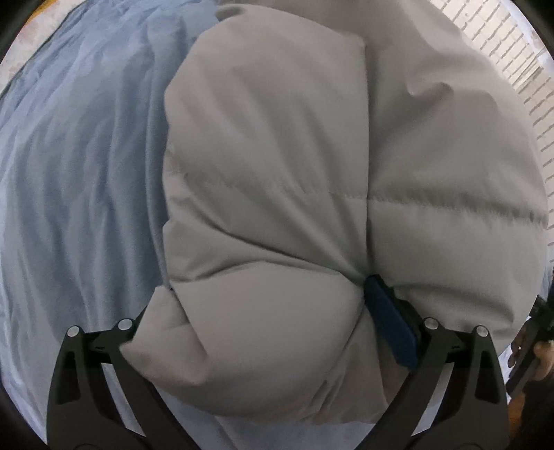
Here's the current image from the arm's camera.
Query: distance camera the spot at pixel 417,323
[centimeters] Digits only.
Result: 6.3
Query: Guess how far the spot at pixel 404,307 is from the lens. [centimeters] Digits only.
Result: 7.4
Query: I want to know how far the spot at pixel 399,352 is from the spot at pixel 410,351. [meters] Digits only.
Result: 0.009
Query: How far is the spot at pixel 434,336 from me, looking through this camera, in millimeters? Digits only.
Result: 54
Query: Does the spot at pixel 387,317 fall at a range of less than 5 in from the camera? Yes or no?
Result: Yes.
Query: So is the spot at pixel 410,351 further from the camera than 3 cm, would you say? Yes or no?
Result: Yes.
